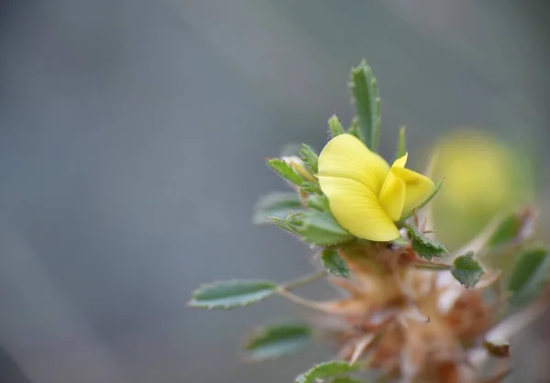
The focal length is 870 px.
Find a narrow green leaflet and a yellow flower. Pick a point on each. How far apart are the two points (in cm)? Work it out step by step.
Narrow green leaflet: pixel (366, 103), depth ≈ 10.4 cm
Yellow flower: pixel (368, 188), depth ≈ 9.1 cm
Offset in the image plane ≈ 1.0 cm
Depth offset = 10.4 − 9.1 = 1.3 cm
Straight-line distance = √(offset in the image plane² + depth offset²) = √(1.0² + 1.3²) = 1.6 cm
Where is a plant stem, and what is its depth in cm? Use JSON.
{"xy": [432, 266], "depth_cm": 9.7}
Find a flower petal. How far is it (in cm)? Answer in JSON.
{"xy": [357, 209], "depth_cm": 8.7}
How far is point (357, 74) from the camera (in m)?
0.10
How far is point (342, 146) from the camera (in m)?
0.09
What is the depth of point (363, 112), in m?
0.10
